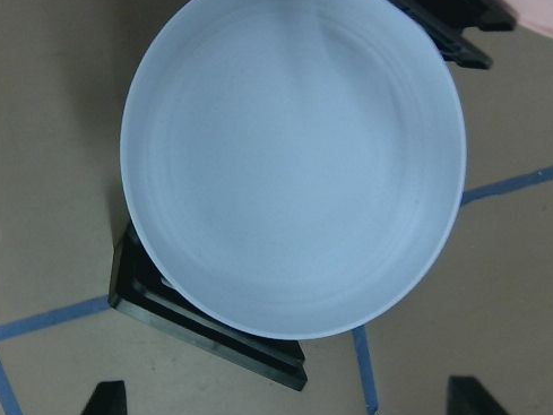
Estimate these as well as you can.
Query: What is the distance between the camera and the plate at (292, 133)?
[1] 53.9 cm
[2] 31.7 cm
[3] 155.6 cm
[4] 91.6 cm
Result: 2
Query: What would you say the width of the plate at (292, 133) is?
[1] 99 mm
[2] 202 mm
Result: 2
